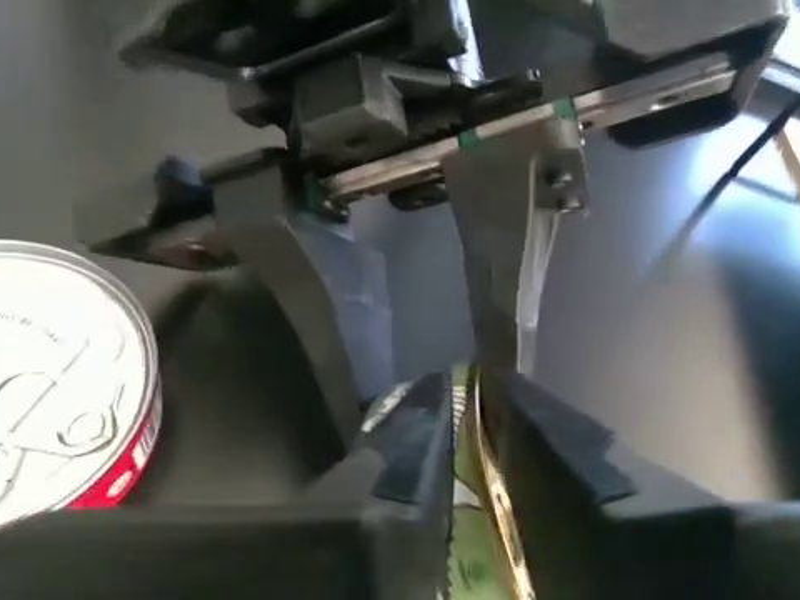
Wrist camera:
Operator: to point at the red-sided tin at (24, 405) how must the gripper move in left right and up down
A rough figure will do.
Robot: 113 millimetres to the left / 17 millimetres down
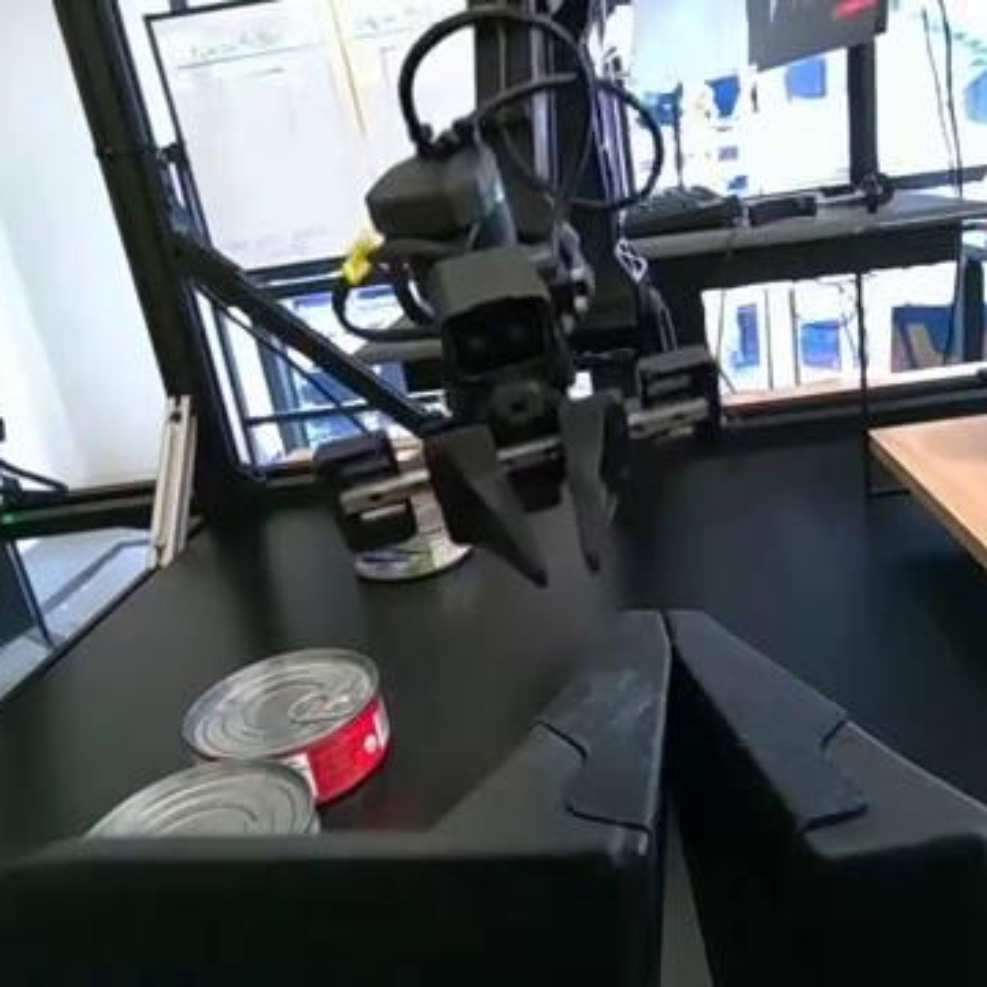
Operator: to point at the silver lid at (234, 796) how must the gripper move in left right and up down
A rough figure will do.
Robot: 147 millimetres to the left / 173 millimetres down
